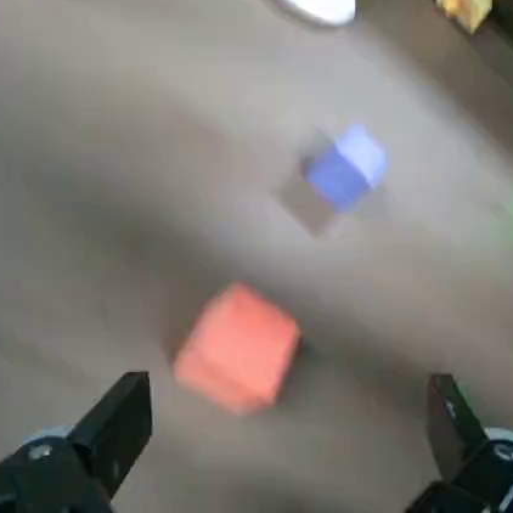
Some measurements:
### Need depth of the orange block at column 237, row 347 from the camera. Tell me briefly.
The depth of the orange block at column 237, row 347 is 33.8 cm.

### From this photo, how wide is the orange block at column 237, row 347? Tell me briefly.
The width across the orange block at column 237, row 347 works out to 7.7 cm.

